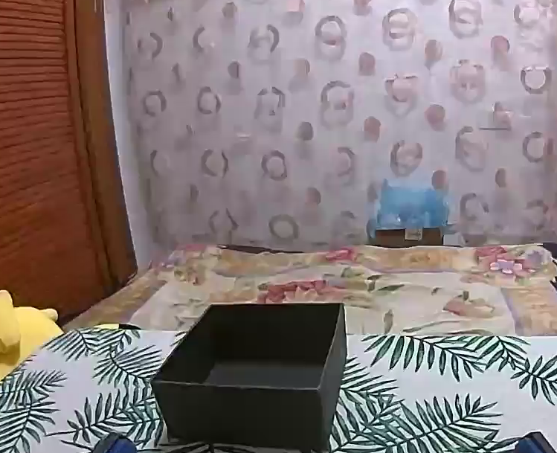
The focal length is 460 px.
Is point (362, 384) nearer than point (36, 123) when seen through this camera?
Yes

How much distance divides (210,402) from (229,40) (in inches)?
84.06

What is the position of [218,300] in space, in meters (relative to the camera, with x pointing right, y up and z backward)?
(-0.179, -0.214, -1.339)

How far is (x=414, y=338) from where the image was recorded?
0.420m

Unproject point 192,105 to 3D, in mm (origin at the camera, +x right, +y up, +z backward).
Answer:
(-439, 627, -2268)

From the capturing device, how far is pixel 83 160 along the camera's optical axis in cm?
140.4

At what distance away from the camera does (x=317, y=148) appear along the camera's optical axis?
2.176 metres

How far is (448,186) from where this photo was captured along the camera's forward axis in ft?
6.755

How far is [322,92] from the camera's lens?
6.926ft

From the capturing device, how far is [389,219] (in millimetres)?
2088

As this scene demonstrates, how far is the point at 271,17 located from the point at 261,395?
2.120 meters

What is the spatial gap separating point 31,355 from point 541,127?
211.2 centimetres

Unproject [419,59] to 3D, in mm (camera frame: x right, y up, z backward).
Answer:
(621, 794, -1964)

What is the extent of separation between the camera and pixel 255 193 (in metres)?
2.301

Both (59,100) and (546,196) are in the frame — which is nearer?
(59,100)

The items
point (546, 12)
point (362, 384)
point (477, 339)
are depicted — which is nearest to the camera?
point (362, 384)

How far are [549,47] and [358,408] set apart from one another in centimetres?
209.0

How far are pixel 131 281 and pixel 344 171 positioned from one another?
1.138 m

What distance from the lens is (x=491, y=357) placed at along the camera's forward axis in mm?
372

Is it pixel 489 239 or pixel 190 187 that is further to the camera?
pixel 190 187

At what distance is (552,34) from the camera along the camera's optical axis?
1.727 metres

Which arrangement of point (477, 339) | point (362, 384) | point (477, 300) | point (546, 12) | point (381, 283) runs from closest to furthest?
point (362, 384)
point (477, 339)
point (477, 300)
point (381, 283)
point (546, 12)

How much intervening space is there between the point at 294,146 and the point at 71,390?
1891 mm
